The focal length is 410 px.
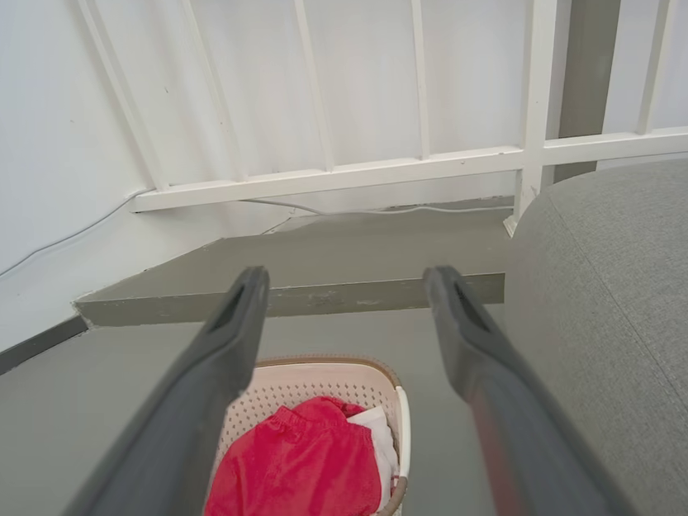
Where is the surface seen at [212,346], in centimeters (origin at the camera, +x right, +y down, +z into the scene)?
(-2.7, 1.8, 8.2)

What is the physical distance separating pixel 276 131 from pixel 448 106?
431 mm

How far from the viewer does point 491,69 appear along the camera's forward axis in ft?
2.97

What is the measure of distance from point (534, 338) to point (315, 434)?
28.9 cm

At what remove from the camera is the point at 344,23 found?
0.88 m

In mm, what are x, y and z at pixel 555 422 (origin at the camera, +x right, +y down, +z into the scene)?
(35, 27, 67)

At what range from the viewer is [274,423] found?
54.7 cm

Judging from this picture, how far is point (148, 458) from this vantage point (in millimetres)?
62

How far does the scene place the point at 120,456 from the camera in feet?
0.20

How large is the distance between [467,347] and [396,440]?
482 millimetres

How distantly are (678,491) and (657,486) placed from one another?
0.01 metres

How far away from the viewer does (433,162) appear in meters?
0.79

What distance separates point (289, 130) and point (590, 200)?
30.16 inches

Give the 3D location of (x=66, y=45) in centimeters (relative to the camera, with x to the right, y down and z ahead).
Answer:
(-52.6, -40.3, 72.6)

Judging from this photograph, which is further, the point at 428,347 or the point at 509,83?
the point at 509,83

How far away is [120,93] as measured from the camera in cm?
78.2

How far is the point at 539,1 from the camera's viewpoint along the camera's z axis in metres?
0.64

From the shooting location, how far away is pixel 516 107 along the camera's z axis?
940mm

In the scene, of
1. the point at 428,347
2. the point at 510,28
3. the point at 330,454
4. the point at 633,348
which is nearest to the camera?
the point at 633,348

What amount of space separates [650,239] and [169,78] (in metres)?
0.90

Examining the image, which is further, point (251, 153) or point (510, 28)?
point (251, 153)

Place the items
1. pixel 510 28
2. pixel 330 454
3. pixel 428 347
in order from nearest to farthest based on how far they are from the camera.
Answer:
1. pixel 330 454
2. pixel 428 347
3. pixel 510 28
